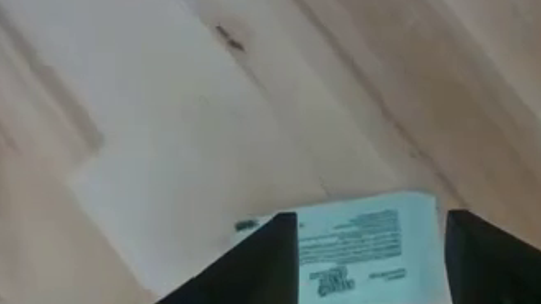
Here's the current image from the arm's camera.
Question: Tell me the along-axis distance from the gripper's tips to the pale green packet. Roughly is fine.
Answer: The pale green packet: 2 inches.

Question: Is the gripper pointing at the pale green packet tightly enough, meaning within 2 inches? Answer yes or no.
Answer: yes

